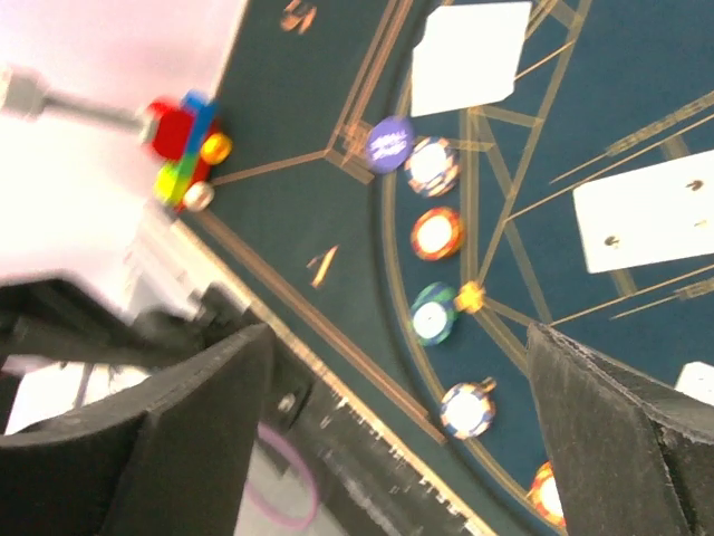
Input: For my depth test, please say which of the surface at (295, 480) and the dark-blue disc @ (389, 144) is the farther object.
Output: the surface at (295, 480)
